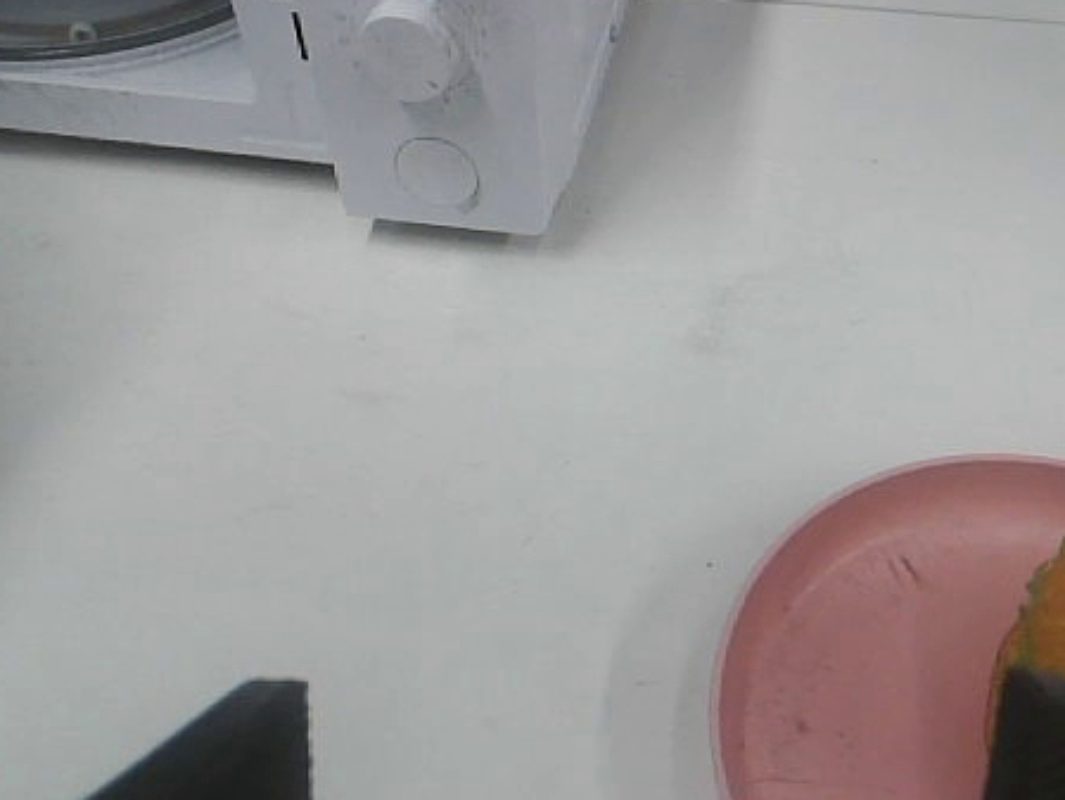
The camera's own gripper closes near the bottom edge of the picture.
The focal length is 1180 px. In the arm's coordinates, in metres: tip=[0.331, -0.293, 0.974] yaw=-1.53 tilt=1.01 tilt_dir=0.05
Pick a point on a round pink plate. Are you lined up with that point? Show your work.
Round pink plate: pixel (864, 739)
Spot straight below the gripper: below the image
Gap right in the image: about 0.075 m
Gap up in the image: about 0.106 m
Image right, in the arm's axes = (cos(yaw), sin(yaw)) = (cos(-1.53), sin(-1.53)) = (0.041, -0.999)
Image up, in the arm's axes = (-sin(yaw), cos(yaw)) = (0.999, 0.041)
Move = gap right * image right + gap up * image up = 0.075 * (0.041, -0.999) + 0.106 * (0.999, 0.041) = (0.109, -0.071) m
New position = tip + move = (0.331, -0.293) + (0.109, -0.071) = (0.440, -0.364) m
Distance to move = sqrt(0.109^2 + (-0.071)^2) = 0.130 m
Lined up (within 0.02 m)? 0.130 >= 0.02, so no
